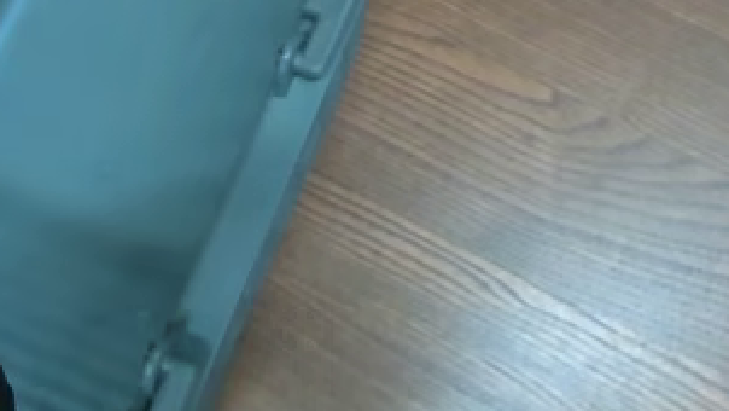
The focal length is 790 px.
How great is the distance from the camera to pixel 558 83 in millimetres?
522

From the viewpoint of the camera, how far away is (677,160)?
510mm

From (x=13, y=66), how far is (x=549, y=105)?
356 millimetres

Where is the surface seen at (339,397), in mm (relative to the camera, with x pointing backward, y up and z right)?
(-500, -117, -15)

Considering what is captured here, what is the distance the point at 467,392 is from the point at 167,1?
320 millimetres

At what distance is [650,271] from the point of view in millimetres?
500

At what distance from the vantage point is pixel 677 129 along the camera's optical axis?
51.3cm

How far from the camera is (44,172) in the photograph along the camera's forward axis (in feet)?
1.677

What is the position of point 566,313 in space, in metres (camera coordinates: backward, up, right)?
(-0.500, -0.067, 0.129)

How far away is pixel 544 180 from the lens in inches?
20.17

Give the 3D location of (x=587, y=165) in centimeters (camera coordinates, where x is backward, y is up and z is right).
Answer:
(-51.3, 2.7, 14.9)

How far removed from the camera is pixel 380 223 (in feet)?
1.686

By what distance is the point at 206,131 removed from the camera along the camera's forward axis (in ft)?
1.669

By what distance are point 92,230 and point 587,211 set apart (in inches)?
12.42

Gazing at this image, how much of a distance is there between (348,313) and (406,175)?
96mm

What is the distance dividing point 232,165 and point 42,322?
0.486 feet

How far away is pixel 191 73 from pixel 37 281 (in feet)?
0.524

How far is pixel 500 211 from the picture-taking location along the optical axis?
1.676 feet
